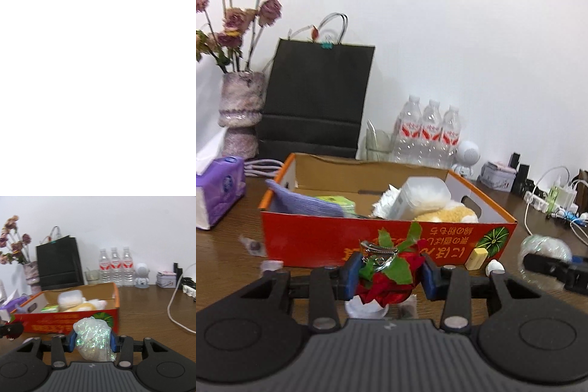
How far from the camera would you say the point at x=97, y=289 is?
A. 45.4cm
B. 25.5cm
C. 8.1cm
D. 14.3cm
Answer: A. 45.4cm
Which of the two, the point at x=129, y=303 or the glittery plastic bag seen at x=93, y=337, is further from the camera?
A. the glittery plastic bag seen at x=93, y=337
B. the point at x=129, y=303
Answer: B. the point at x=129, y=303
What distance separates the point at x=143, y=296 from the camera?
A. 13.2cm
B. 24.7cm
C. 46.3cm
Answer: C. 46.3cm
